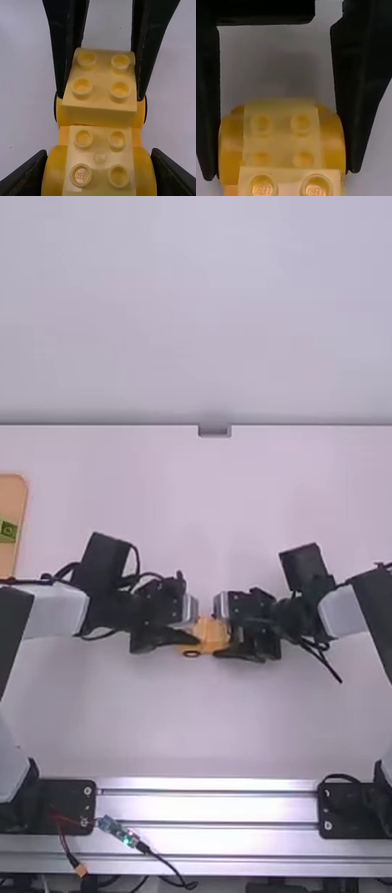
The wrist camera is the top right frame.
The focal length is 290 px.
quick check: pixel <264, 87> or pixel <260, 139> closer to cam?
Pixel <260, 139>

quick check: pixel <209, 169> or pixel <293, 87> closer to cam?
Pixel <209, 169>

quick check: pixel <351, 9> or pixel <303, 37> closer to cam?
Pixel <351, 9>

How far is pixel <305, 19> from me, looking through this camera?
14.3 centimetres

